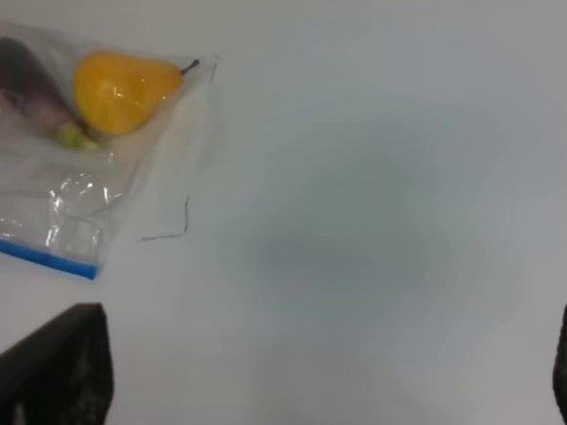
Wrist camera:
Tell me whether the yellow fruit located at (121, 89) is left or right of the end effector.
Left
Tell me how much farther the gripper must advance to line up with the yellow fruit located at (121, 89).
15.7 in
